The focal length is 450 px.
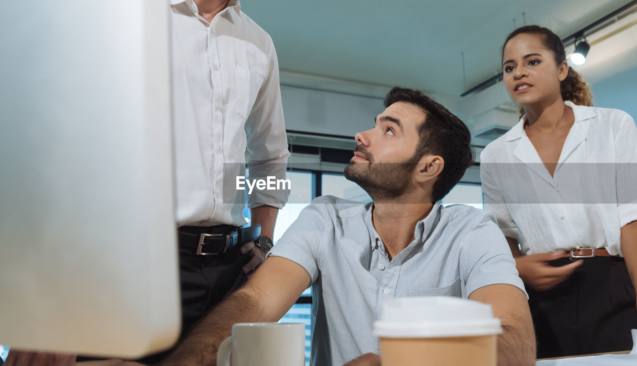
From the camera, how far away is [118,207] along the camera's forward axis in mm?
245

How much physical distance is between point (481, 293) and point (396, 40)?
4.12 meters

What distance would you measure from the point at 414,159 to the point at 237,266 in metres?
0.70

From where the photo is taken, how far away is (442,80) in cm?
570

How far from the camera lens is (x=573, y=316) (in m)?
1.49

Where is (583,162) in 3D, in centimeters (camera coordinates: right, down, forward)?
(97, -7, 165)

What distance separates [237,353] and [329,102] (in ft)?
17.9

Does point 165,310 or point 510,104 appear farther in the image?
point 510,104

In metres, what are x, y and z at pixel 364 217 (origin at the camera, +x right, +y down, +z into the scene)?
(0.14, 0.10, 1.37)

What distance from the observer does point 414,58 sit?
5.10 metres

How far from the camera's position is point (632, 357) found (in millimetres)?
832

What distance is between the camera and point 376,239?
1.29 meters

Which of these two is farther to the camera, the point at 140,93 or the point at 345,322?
the point at 345,322

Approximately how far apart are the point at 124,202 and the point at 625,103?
6.71 meters

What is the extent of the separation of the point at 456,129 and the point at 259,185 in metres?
0.74

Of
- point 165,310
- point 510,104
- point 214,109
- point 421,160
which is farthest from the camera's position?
point 510,104

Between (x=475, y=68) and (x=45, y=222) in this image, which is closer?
(x=45, y=222)

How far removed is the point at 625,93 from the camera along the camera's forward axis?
5.32 meters

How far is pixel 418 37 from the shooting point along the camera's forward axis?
15.2 ft

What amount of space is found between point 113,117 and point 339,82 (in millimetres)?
5637

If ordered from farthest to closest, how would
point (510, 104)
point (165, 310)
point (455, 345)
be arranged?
point (510, 104) > point (455, 345) > point (165, 310)

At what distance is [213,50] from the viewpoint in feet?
4.21

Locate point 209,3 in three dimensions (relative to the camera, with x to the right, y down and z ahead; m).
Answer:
(-0.31, -0.51, 1.29)
